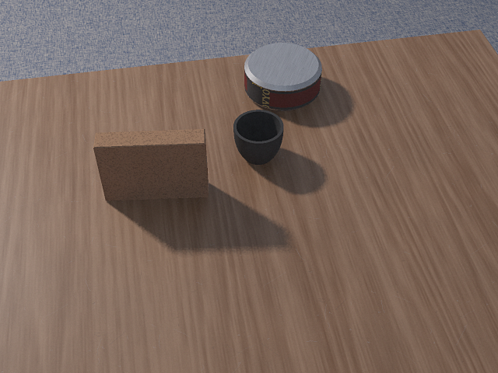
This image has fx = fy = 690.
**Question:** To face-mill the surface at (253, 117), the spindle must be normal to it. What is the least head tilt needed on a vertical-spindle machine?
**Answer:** Approximately 88 degrees.

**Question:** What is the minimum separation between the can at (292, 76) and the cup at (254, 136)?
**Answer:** Approximately 42 mm.

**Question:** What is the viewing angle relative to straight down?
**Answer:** Approximately 43 degrees.

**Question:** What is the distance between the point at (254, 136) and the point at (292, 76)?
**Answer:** Approximately 82 mm.

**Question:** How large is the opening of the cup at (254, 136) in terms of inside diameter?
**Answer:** Approximately 44 mm.

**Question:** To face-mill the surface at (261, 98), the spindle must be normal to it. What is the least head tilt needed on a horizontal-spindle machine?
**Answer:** Approximately 0 degrees.

